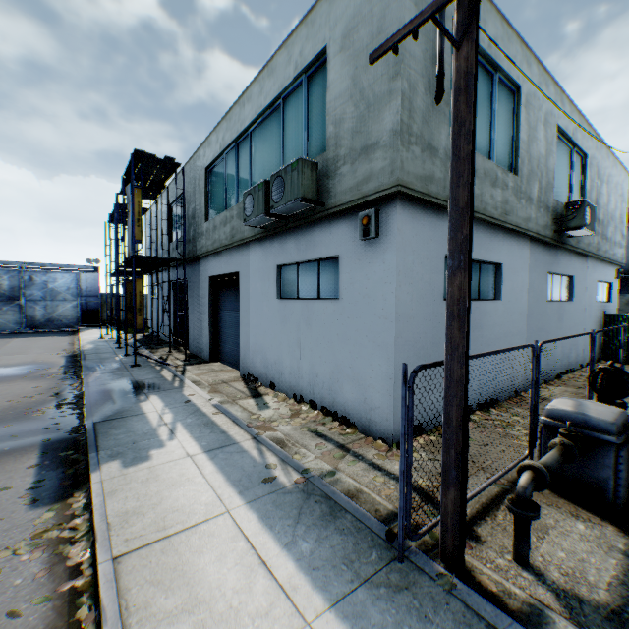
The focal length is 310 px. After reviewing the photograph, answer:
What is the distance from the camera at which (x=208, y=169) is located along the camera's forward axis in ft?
46.6

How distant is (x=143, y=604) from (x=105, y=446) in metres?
4.04

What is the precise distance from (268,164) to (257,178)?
771 millimetres

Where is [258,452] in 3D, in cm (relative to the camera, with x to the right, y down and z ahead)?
(-106, 263, 598)

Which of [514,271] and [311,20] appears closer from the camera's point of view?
[311,20]

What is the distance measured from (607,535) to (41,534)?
23.7 feet

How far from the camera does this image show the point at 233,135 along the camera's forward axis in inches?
455

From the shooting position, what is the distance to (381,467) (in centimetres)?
549

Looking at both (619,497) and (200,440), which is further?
(200,440)

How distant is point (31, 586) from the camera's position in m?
3.39

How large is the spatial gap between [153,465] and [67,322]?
32813 mm

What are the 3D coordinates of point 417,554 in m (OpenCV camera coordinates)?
(1.18, 2.75, 3.60)

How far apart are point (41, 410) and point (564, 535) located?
11673mm

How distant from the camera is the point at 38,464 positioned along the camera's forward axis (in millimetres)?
5832

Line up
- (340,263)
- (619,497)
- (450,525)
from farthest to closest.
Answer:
(340,263) → (619,497) → (450,525)

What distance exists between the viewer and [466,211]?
10.8 feet

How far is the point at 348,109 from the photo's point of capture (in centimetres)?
672

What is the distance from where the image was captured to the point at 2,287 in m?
27.7

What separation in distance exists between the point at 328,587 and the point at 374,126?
7.16 metres

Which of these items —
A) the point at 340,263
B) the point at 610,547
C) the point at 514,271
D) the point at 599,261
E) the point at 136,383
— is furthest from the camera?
the point at 599,261

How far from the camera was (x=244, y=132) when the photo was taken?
36.2 feet

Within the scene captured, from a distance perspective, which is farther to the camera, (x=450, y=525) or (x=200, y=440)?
(x=200, y=440)

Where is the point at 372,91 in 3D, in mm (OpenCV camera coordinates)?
(1146, -4363, 6164)
